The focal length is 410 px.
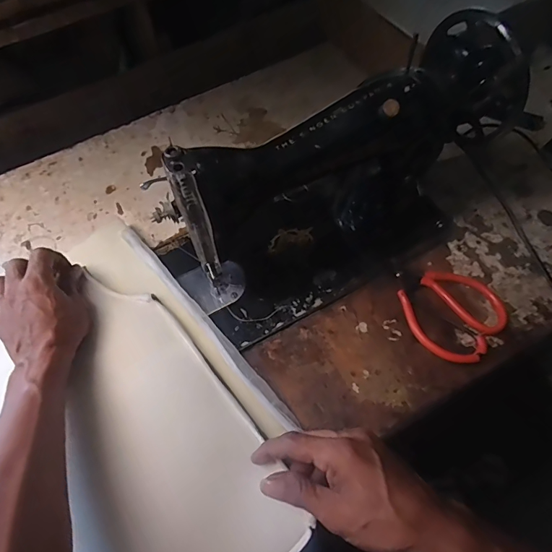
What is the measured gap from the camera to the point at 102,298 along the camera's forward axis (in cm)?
46.9

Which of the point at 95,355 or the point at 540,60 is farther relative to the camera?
the point at 540,60

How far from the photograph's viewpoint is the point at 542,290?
46.1 centimetres

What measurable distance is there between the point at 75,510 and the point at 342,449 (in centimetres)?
22.6

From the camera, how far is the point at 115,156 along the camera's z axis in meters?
0.607

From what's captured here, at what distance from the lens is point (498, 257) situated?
486 mm

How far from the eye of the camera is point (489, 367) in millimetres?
422

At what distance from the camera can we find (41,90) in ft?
2.163

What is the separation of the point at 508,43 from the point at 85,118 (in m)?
0.650

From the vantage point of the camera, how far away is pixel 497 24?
370 millimetres

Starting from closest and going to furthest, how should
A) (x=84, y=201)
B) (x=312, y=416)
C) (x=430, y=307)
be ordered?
(x=312, y=416), (x=430, y=307), (x=84, y=201)

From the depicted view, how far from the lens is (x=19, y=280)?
415 millimetres

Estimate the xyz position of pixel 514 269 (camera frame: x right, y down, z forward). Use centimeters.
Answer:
(27.9, -0.7, 47.7)

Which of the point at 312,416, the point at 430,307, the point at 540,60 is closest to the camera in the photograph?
the point at 312,416

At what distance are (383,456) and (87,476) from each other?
0.253m

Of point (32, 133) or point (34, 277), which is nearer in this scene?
point (34, 277)

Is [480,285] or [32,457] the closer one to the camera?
[32,457]

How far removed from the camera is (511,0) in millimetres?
531

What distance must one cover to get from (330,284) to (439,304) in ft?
0.405

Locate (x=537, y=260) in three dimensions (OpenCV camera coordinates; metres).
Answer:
(0.305, -0.018, 0.474)

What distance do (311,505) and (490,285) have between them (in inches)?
12.37

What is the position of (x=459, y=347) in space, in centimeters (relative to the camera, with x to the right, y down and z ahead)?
(19.5, 7.7, 43.5)

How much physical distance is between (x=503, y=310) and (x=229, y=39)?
2.062ft
